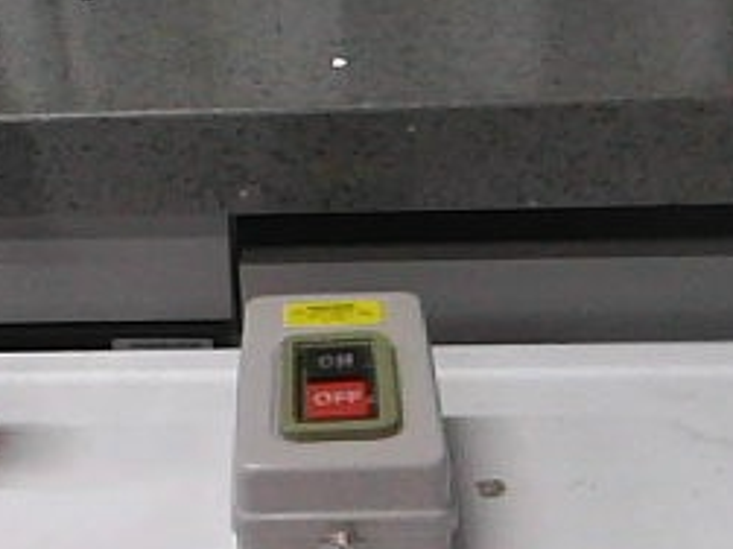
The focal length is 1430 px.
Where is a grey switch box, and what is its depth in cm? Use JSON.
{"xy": [346, 509], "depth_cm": 37.7}
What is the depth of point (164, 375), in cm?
52.2
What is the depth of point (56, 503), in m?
0.46
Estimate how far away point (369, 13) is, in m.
0.59
